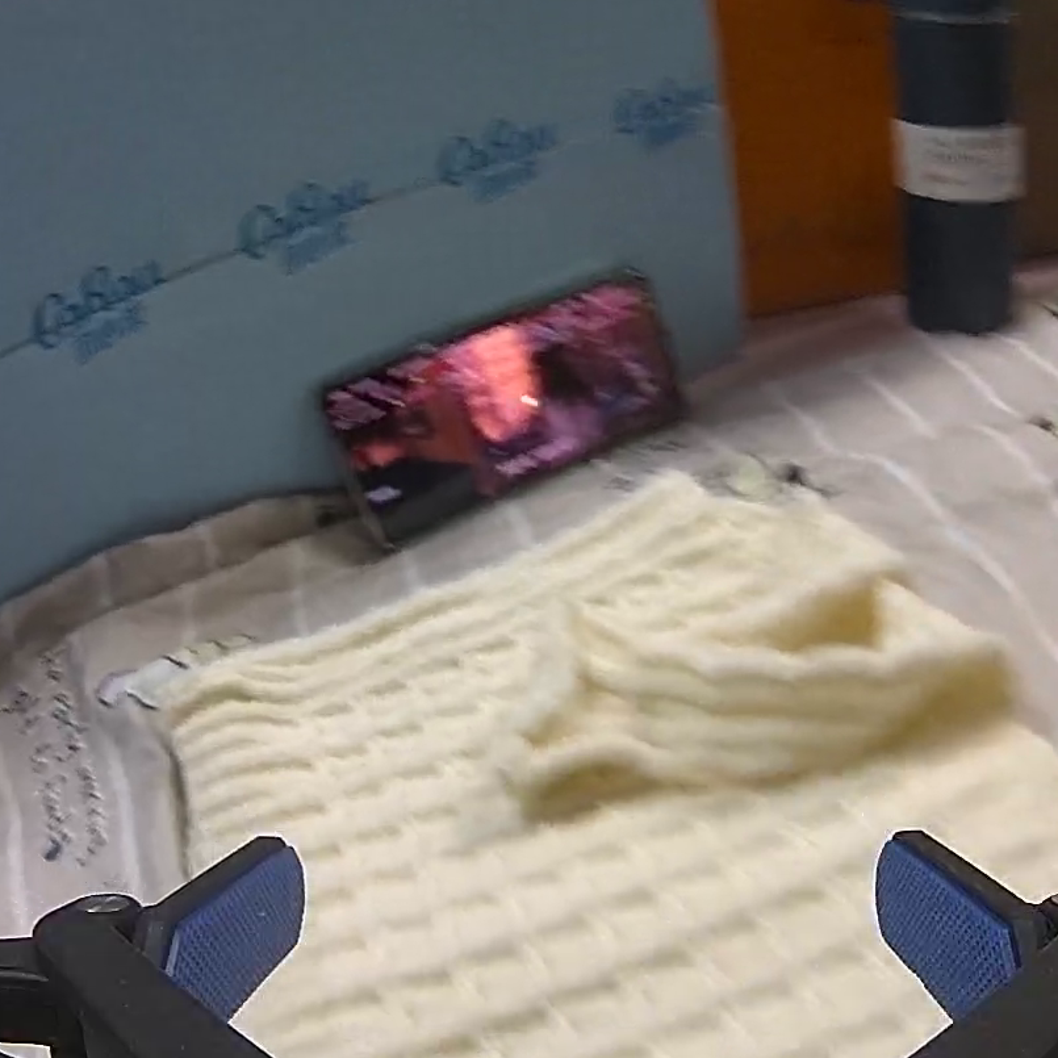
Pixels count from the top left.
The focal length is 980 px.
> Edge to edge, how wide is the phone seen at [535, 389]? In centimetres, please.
My estimate is 7.1 cm.
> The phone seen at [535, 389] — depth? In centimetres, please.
The phone seen at [535, 389] sits about 42.4 cm away.
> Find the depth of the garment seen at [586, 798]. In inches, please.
Close to 10.3 in.
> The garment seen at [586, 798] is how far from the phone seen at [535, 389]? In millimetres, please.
About 221 mm.
